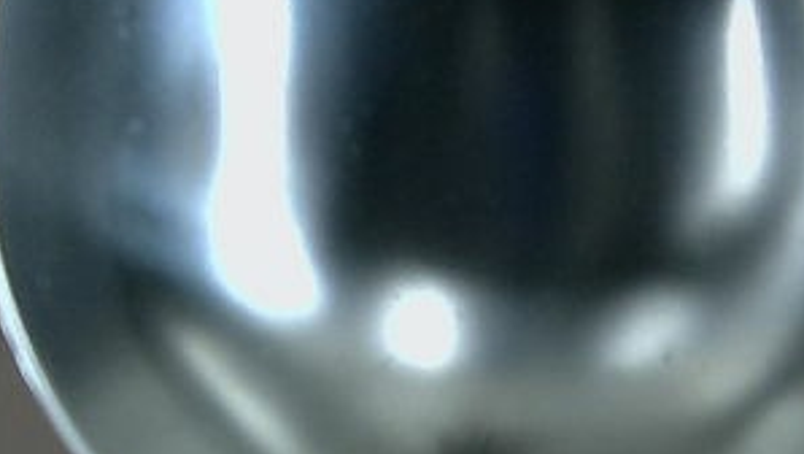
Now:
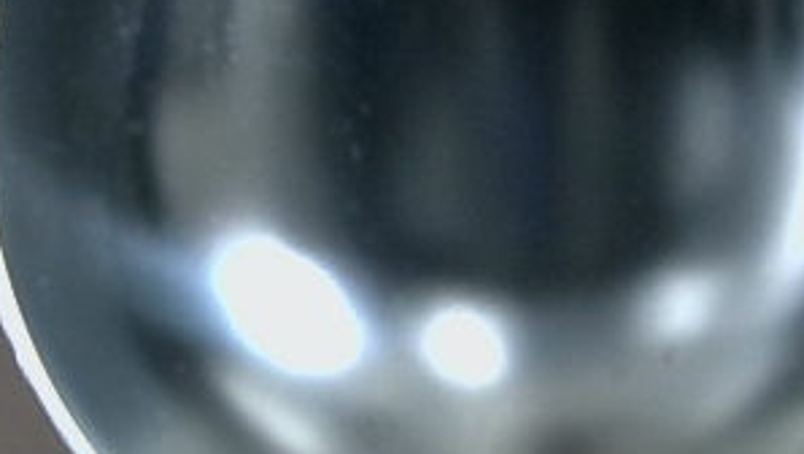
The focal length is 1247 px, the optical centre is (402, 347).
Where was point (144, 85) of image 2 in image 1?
moved
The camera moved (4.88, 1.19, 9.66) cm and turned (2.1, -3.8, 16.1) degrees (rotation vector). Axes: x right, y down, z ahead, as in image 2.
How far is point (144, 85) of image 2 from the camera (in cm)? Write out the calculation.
In image 1: it moved, so can't triangulate
Estimated depth ~ 13.1 cm
